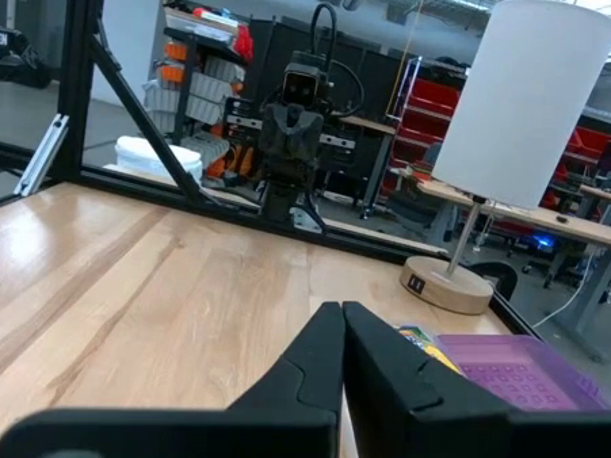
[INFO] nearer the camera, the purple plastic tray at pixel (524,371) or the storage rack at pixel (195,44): purple plastic tray
